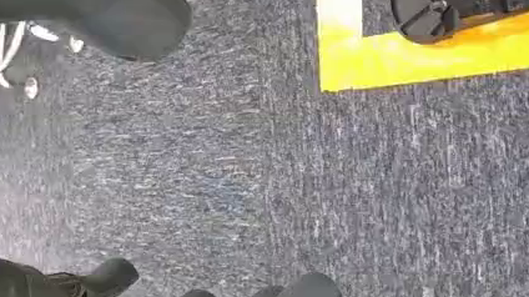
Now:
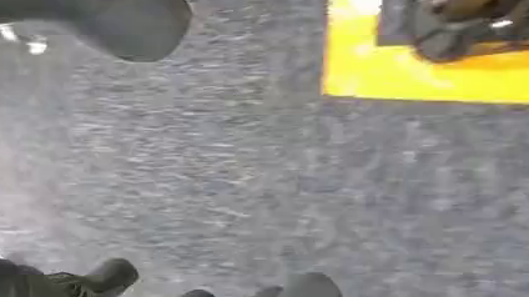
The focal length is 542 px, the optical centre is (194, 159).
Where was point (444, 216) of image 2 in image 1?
[459, 193]
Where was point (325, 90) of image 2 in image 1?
[321, 88]
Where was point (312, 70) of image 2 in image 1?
[306, 70]
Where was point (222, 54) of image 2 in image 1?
[215, 68]
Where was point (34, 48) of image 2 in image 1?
[28, 92]
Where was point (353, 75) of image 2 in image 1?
[347, 68]
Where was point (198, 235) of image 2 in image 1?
[213, 252]
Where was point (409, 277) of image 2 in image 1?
[432, 262]
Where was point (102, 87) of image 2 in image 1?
[100, 120]
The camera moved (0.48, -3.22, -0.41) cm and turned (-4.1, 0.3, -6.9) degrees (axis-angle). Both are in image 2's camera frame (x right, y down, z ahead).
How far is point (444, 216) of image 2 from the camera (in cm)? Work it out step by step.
Same point in image 1: (459, 193)
Lens distortion: small
Without the rotation = (459, 193) rotated by (4.1, -0.3, 6.9) degrees = (451, 185)
Shift in y = 185 - 216 = -31 px
Pixels from centre = 185 - 159 = 26 px
Depth = (focal length * move down - pixels from centre * move ahead) / shift = (542 * (-3.22) - 26 * (-0.41)) / (-31) = (-1745.24 - (-10.66)) / (-31) = -1734.58 / (-31) = 56.0 cm
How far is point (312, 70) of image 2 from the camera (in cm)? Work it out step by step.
Same point in image 1: (306, 70)
Lens distortion: small
Without the rotation = (306, 70) rotated by (4.1, -0.3, 6.9) degrees = (317, 44)
Shift in y = 44 - 70 = -26 px
Pixels from centre = 44 - 159 = -115 px
Depth = (focal length * move down - pixels from centre * move ahead) / shift = (542 * (-3.22) - (-115) * (-0.41)) / (-26) = (-1745.24 - 47.15) / (-26) = -1792.39 / (-26) = 68.9 cm
